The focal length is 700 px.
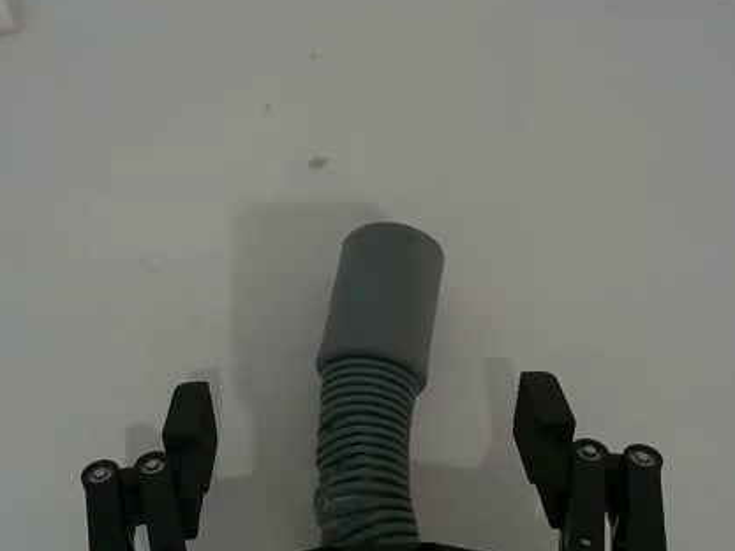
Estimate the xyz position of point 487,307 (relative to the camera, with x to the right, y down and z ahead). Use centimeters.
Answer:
(3.3, 0.9, 19.2)

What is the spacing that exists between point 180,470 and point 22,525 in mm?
45

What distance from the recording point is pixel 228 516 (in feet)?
0.527

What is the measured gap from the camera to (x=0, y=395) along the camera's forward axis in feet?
0.563

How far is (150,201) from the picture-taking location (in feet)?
0.664

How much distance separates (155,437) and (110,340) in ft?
0.100

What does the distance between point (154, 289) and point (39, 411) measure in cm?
4.3

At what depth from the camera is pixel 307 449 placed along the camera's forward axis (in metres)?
0.170

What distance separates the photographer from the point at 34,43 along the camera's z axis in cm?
22.9

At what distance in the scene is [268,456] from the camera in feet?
0.552

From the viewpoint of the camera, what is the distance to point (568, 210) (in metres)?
0.209

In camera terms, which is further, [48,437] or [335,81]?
[335,81]

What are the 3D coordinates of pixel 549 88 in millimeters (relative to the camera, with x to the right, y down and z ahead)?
(59, -60, 233)

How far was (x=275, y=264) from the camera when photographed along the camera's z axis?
195mm

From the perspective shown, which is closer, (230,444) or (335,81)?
(230,444)

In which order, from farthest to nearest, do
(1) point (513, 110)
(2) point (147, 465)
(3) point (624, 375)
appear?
(1) point (513, 110), (3) point (624, 375), (2) point (147, 465)

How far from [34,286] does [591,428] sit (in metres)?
0.154

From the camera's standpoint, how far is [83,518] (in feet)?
0.519

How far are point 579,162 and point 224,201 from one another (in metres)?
0.108

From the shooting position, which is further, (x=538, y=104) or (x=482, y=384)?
(x=538, y=104)

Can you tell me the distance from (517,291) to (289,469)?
0.080m

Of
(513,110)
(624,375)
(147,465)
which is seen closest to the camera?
(147,465)

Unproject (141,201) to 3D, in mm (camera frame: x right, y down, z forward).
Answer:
(-66, -22, 202)
